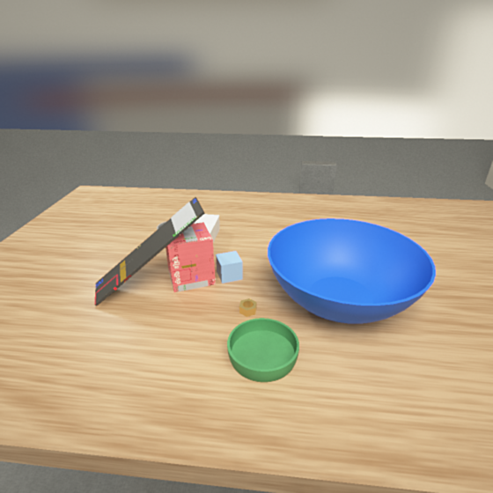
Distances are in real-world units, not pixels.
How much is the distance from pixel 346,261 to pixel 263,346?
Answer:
0.188 metres.
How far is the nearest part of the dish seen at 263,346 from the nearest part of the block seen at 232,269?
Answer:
0.097 metres.
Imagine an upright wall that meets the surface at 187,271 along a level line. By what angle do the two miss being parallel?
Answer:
0 deg.
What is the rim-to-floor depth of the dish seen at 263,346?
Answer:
0.015 metres.
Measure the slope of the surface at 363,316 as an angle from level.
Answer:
62 deg.
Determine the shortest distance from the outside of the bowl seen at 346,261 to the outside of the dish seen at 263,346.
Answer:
0.027 metres.
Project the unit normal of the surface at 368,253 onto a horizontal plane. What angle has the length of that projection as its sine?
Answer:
54 deg.
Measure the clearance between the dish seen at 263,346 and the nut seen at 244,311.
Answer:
0.024 metres.
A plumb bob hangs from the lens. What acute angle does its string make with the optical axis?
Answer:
60 deg.
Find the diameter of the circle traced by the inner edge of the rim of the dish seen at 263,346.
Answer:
0.067 metres.
